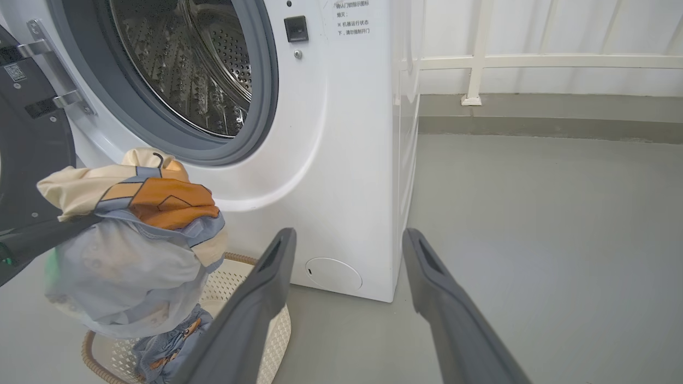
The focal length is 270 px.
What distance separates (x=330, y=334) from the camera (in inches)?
18.25

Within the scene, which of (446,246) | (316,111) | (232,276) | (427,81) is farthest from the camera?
(427,81)

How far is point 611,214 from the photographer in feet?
1.970

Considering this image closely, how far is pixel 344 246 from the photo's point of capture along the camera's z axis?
40.8cm

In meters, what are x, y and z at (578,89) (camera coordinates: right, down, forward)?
(0.888, -0.382, 0.986)

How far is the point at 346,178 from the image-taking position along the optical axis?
32.3 centimetres

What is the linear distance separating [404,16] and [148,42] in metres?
0.486

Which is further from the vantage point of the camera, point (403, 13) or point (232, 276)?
point (232, 276)

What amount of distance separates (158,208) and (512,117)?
3.413 feet

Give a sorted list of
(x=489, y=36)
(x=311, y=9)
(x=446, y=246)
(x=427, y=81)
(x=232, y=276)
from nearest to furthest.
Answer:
1. (x=311, y=9)
2. (x=232, y=276)
3. (x=446, y=246)
4. (x=489, y=36)
5. (x=427, y=81)

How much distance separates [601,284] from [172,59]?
939 mm

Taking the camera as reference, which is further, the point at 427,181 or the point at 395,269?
the point at 427,181

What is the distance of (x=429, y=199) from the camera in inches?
28.45

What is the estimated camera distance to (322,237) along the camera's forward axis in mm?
410

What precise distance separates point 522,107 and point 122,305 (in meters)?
1.181

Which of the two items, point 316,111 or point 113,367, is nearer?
point 316,111

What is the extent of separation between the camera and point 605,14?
767 millimetres

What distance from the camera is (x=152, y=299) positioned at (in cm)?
25.5

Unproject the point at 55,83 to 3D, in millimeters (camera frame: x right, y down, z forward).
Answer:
(-406, -154, 359)

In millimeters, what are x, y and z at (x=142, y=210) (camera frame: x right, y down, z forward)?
(-188, 18, 250)

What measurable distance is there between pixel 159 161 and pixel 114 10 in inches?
11.50

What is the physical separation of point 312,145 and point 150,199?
17.1 cm

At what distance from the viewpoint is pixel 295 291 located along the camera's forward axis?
53.5 centimetres
